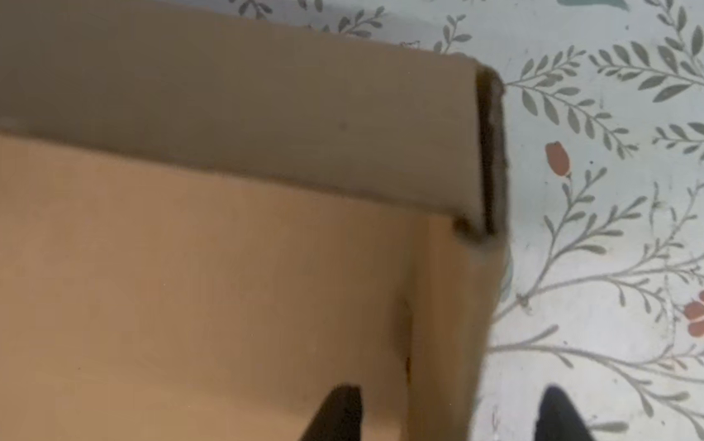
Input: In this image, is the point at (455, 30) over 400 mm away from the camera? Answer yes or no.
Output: no
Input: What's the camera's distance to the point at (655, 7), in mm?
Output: It's 147 mm away.
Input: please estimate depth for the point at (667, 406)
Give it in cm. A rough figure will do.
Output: It's about 16 cm away.
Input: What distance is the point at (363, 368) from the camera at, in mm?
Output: About 145 mm from the camera.
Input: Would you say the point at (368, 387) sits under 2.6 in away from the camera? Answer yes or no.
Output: no
